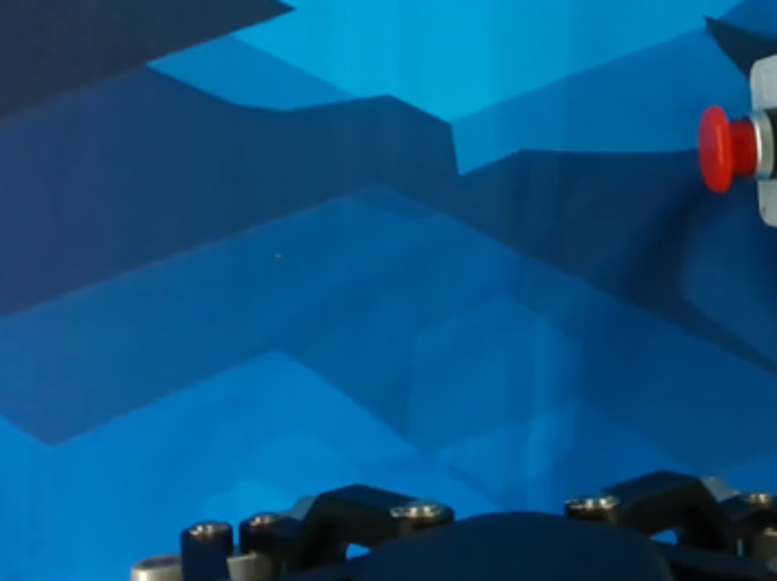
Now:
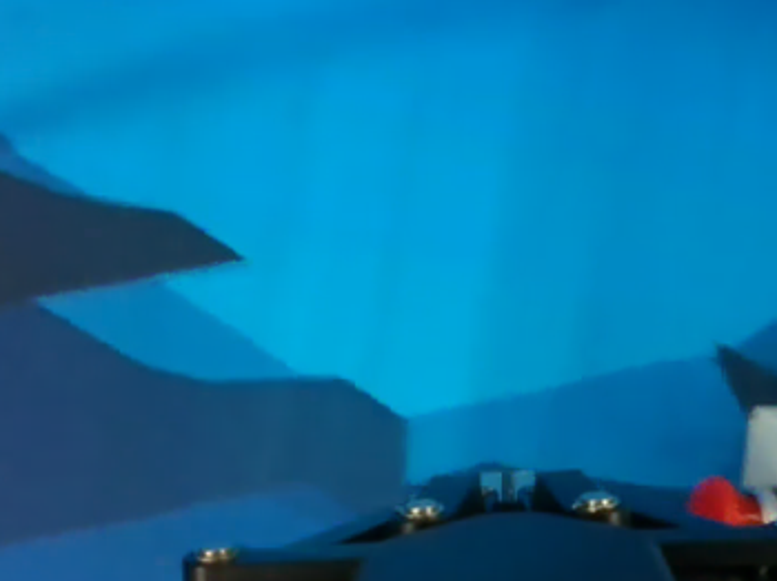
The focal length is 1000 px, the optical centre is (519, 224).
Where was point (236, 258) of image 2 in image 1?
[289, 9]
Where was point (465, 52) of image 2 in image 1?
out of view
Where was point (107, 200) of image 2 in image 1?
out of view
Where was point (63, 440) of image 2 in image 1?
[182, 171]
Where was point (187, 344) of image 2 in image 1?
[262, 83]
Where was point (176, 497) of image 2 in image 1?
[275, 207]
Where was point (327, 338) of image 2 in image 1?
[370, 62]
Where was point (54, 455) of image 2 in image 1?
[178, 184]
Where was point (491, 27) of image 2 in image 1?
out of view
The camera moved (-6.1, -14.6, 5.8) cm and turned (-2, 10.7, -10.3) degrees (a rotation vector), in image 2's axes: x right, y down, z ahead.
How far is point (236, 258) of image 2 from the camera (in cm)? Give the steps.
Match in image 1: (289, 9)
Lens distortion: small
With the camera's turn undone = (289, 9) rotated by (2, -10.7, 10.3) degrees = (129, -100)
Parallax in y = -100 − 258 = -358 px
Pixels from centre = -100 − 224 = -324 px
Depth = (focal length × move down − pixels from centre × move ahead) / parallax = (1000 × (-14.6) − (-324) × 5.8) / (-358) = (-14600 − (-1879.2)) / (-358) = -12720.8 / (-358) = 35.5 cm
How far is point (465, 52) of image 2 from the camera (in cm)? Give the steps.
Match in image 1: out of view, so can't triangulate
Estimated depth ≈ 36.7 cm
